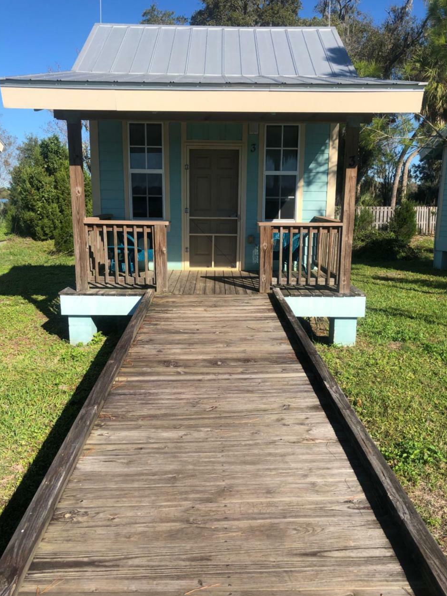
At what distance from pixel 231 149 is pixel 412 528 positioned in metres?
7.03

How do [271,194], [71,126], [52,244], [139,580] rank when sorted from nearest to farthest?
1. [139,580]
2. [71,126]
3. [271,194]
4. [52,244]

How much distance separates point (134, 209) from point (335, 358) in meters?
4.25

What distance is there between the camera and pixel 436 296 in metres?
10.1

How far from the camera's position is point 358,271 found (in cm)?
1345

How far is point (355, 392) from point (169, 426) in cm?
238

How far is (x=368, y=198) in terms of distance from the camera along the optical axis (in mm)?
22186

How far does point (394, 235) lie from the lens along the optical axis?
1550 cm

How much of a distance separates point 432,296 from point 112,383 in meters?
7.84

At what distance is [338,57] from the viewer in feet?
27.5

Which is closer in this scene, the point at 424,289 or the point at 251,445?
the point at 251,445

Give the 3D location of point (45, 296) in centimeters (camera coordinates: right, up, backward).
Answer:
(-350, 3, -969)

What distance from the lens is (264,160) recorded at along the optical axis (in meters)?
8.29

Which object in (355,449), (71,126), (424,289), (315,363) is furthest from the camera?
(424,289)

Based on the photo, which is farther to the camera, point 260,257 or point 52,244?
point 52,244

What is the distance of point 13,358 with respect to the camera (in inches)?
245

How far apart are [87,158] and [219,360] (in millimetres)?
21414

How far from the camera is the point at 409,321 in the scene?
8.03 metres

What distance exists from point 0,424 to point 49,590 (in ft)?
8.55

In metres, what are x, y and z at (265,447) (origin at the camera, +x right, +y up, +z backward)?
(0.29, -1.01, -3.32)

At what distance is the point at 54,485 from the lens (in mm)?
2739

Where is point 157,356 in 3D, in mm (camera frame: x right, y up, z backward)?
(-649, -581, -4879)

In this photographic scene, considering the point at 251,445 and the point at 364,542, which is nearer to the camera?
the point at 364,542
